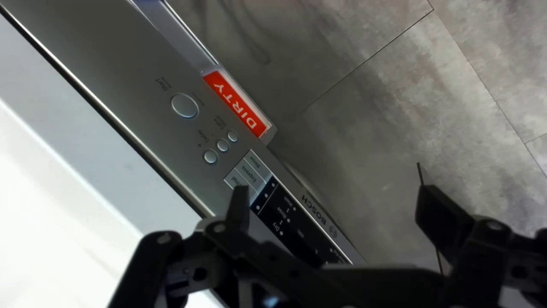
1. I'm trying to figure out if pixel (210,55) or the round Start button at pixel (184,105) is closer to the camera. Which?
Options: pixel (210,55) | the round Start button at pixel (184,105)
the round Start button at pixel (184,105)
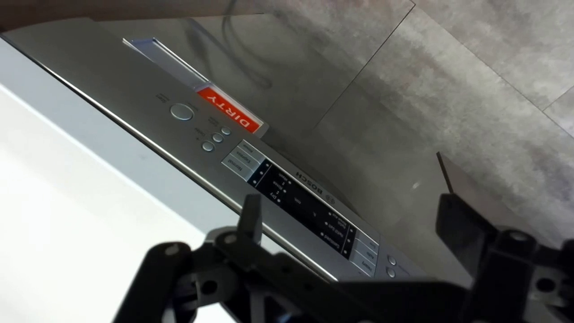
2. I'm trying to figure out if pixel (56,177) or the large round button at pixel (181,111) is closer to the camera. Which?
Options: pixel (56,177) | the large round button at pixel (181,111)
pixel (56,177)
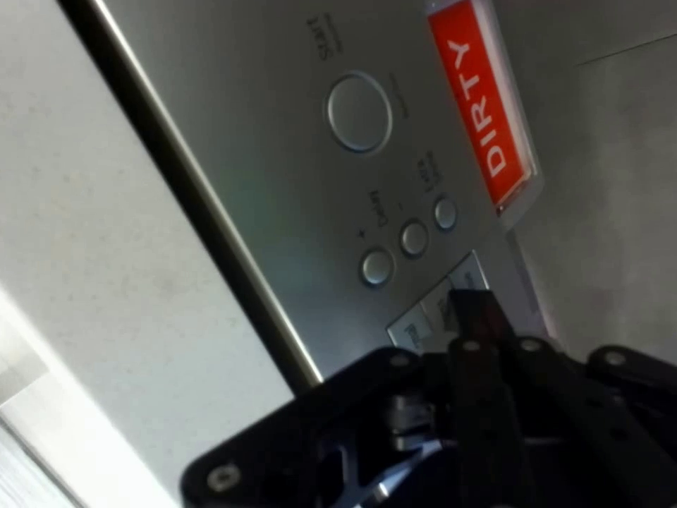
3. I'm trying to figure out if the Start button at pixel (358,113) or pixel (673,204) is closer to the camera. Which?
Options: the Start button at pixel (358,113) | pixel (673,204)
the Start button at pixel (358,113)
